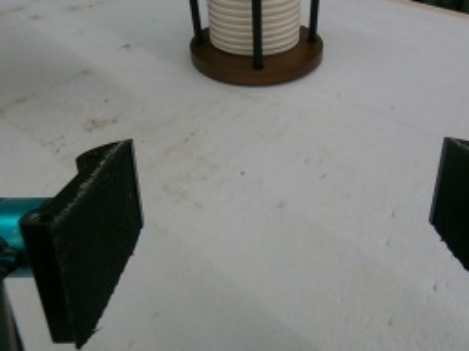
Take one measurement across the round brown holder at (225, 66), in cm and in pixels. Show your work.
True span: about 9.8 cm
Edge pixels: (192, 57), (322, 55)
Span in the image = sqrt((322 - 192)^2 + (57 - 55)^2) = 130 px
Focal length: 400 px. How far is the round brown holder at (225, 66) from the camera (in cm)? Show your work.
Depth = focal length * true span / span in the image = 400 * 9.8 / 130 = 30.2 cm
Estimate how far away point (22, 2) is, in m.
0.422
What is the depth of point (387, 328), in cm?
15.3
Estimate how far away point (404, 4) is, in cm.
40.1
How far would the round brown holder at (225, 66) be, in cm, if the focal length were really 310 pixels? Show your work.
Depth = focal length * true span / span in the image = 310 * 9.8 / 130 = 23.4 cm
